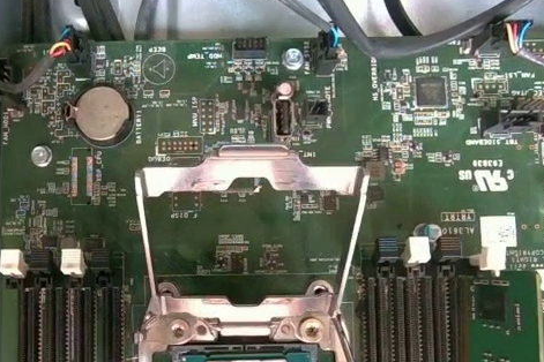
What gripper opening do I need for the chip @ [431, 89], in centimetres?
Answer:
Maybe 1.2 cm.
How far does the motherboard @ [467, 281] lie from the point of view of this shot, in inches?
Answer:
Looks like 6.2 in.
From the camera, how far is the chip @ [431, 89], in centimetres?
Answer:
17.1 cm or so.
